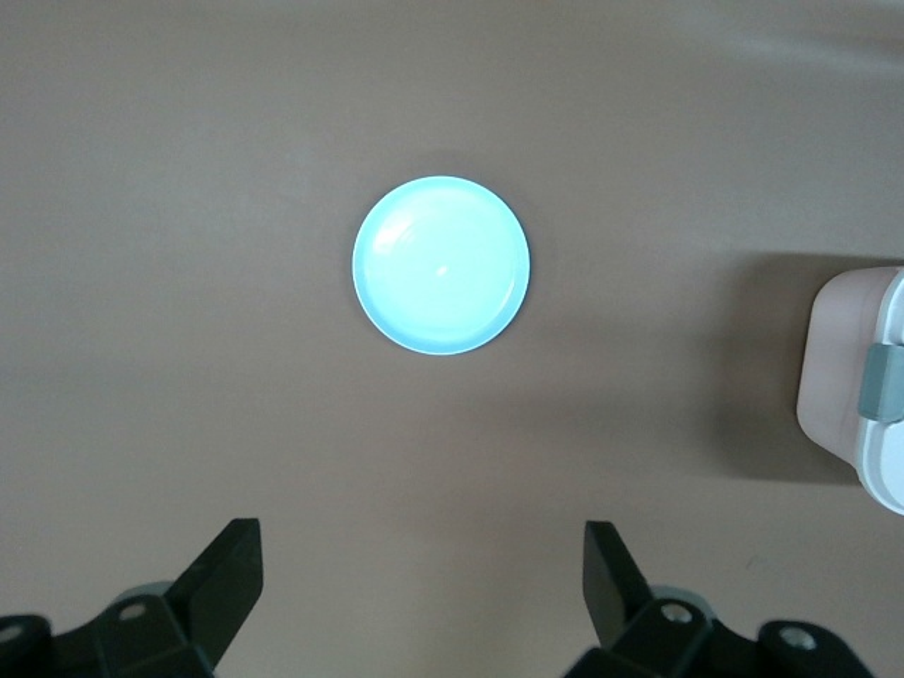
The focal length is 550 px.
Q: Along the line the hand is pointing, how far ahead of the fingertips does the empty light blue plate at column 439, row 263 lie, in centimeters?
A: Around 43.4 centimeters to go.
